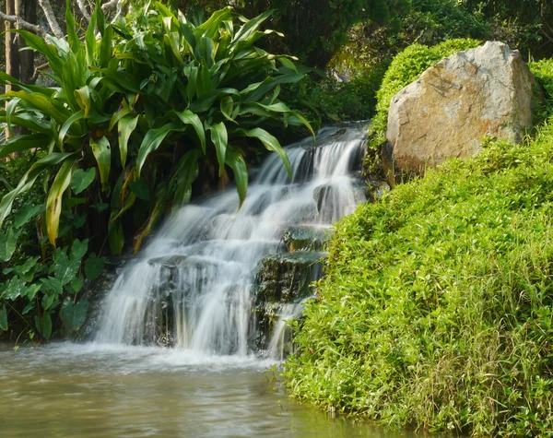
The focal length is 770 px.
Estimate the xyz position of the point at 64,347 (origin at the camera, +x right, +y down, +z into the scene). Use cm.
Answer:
(-199, 121, 729)

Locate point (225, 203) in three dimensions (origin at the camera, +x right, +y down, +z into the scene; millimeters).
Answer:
(-563, -172, 8516)

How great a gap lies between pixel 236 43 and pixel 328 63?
15.2 ft

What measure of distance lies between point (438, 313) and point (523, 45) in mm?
12003

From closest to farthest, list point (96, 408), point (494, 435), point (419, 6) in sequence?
point (494, 435), point (96, 408), point (419, 6)

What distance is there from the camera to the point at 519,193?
6008mm

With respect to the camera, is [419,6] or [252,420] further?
[419,6]

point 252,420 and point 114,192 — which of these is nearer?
point 252,420

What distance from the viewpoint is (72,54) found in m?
8.31

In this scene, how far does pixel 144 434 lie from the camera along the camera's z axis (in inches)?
168

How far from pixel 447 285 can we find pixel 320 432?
125 cm

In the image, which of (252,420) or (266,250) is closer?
(252,420)

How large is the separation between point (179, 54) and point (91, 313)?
2.97 meters

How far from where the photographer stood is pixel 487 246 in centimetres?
504

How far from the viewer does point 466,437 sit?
163 inches

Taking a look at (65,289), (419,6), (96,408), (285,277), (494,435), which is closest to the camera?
(494,435)

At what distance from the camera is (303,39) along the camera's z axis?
12.3m

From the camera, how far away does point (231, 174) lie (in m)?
9.23

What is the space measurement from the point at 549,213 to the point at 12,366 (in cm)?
439

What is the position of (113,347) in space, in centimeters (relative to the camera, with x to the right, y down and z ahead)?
(-151, 119, 719)

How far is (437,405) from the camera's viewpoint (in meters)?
4.28

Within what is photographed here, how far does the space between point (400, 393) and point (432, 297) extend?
28.0 inches

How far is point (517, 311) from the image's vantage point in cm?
451
